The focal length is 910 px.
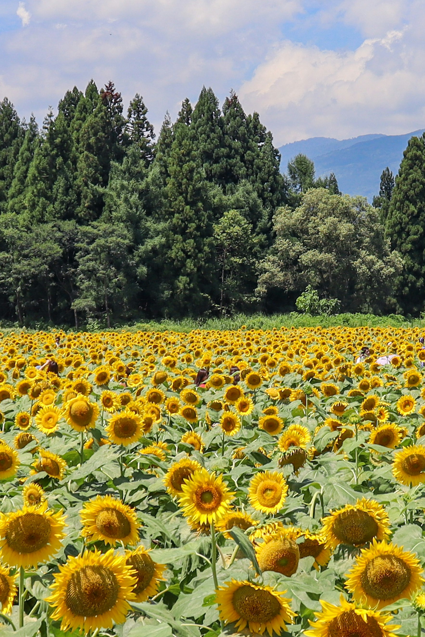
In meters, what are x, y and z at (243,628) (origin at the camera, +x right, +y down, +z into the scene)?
(0.08, 0.85, 2.54)

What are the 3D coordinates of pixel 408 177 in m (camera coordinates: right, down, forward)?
(12.45, -9.01, 59.04)

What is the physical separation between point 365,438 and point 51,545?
3.66 meters

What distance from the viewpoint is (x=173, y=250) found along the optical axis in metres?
53.5

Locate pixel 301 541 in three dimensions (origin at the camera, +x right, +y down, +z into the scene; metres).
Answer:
(0.29, 0.73, 3.04)

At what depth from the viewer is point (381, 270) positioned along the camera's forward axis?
5509 centimetres

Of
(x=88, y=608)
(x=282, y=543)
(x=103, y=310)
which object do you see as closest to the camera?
(x=88, y=608)

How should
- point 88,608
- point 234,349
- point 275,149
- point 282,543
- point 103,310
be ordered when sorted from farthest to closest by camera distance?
point 275,149, point 103,310, point 234,349, point 282,543, point 88,608

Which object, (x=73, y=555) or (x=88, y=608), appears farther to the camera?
(x=73, y=555)

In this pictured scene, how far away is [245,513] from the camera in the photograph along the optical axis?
3697mm

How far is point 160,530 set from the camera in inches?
147

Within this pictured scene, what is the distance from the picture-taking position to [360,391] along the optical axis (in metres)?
9.11

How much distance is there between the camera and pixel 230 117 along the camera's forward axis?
6282 cm

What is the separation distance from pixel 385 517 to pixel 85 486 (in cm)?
227

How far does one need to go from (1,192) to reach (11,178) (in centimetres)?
166

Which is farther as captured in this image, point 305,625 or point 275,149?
point 275,149

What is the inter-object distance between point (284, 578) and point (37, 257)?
50032 millimetres

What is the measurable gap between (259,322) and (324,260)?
7.08m

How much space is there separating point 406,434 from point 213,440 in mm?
1423

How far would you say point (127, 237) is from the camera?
5178 cm

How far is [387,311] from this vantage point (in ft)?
187

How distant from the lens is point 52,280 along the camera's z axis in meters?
53.9

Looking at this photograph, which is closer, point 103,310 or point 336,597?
point 336,597
